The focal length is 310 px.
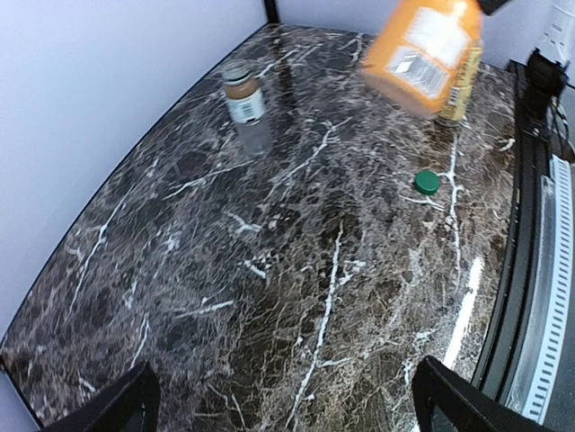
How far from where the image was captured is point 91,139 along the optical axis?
526mm

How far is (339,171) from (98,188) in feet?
1.617

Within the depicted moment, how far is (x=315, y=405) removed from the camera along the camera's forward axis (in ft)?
1.011

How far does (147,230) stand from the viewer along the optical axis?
1.567ft

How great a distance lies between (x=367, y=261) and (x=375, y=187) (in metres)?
0.120

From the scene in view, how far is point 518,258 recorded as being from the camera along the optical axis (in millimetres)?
344

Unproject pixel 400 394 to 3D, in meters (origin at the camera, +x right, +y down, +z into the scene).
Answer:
(0.138, 0.204, 0.296)

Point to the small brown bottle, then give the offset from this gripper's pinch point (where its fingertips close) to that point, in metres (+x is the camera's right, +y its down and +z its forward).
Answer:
[243, 90], offset (-0.054, -0.230, 0.312)

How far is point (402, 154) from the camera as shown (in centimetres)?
47.2

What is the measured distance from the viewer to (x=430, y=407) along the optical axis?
0.254ft

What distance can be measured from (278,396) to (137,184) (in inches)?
17.42

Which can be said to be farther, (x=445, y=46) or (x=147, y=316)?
(x=147, y=316)

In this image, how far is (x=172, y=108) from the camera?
662mm

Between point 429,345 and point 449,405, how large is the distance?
301 millimetres

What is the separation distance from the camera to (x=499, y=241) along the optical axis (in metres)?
0.364

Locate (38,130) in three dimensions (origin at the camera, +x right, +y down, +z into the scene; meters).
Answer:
(-0.432, -0.153, 0.418)

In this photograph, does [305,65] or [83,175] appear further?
[305,65]
